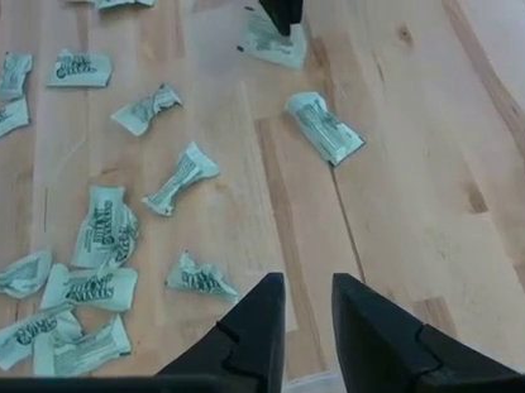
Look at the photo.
**How wide does the hand have to open to take the pale green packet at pixel 332,137? Answer in cm.**
Approx. 2.3 cm.

**Taking depth into account, what's the distance between the pale green packet at pixel 332,137 and the green-white packet at pixel 196,168? Answer in cm.**
Approx. 9.6 cm.

